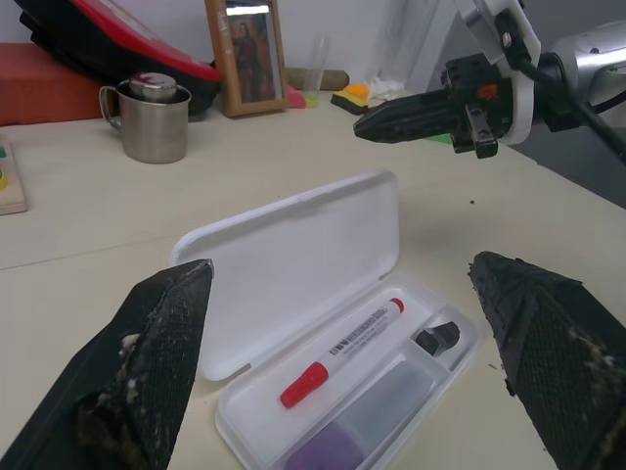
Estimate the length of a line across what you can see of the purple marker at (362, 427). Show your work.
Physical size ≈ 2.6 cm
Opposite edges: (346, 409), (377, 445)
Apparent size = sqrt((377 - 346)^2 + (445 - 409)^2) = 48 px
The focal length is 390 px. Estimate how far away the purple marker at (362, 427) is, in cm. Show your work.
Depth = focal length * physical size / apparent size = 390 * 2.6 / 48 = 21.1 cm
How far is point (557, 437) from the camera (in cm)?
6.9
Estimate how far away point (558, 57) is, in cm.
25.0
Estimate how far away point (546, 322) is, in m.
0.071
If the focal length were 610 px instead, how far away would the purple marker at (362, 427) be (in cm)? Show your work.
Depth = focal length * physical size / apparent size = 610 * 2.6 / 48 = 33.0 cm
